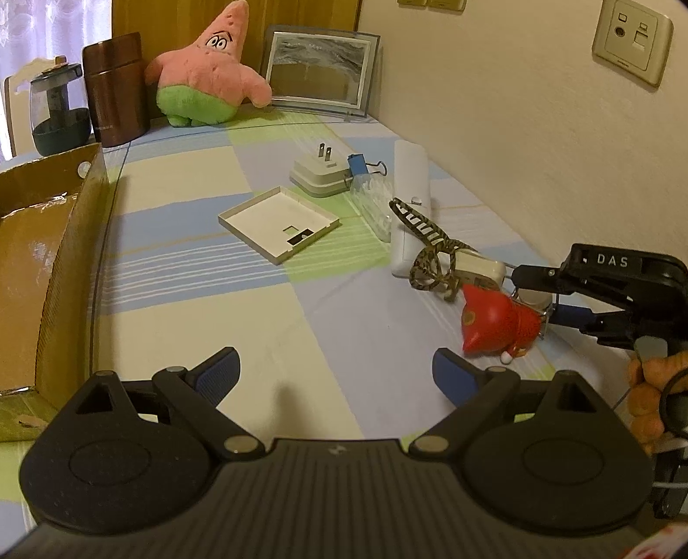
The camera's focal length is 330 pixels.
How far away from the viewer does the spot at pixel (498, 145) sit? It's about 36.0 cm away.
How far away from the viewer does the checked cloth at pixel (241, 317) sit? It's about 22.8 cm away.
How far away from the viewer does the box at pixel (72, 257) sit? It's about 18.7 cm away.
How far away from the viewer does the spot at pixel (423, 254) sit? It's about 25.6 cm away.
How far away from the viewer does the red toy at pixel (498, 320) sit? It's about 21.2 cm away.
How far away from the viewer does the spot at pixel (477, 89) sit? It's about 35.8 cm away.
